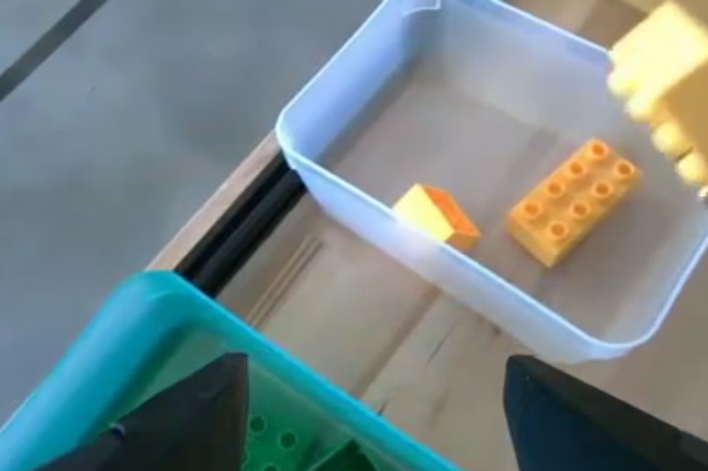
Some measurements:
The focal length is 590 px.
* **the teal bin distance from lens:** 11.6 inches
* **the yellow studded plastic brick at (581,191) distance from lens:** 11.5 inches
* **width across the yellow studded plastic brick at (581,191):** 1.3 inches
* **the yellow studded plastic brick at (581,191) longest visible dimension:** 2.6 inches
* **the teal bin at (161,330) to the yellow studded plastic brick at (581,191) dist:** 8.7 inches
